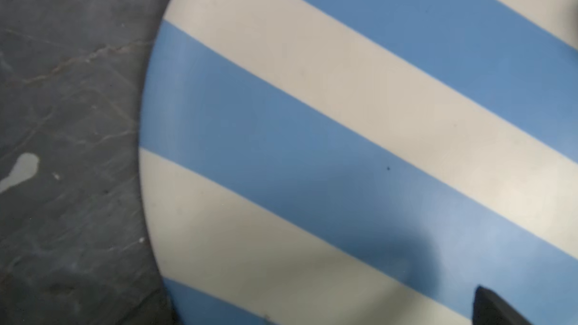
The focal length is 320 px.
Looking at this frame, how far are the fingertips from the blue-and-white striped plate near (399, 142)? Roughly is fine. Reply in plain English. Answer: roughly 52 mm
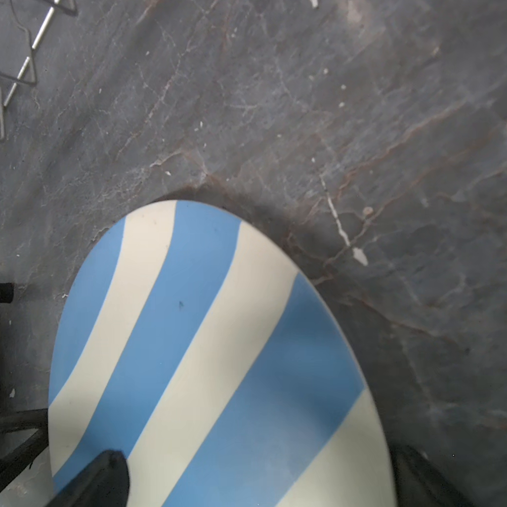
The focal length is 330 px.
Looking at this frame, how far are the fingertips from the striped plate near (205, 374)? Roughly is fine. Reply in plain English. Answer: roughly 44 mm
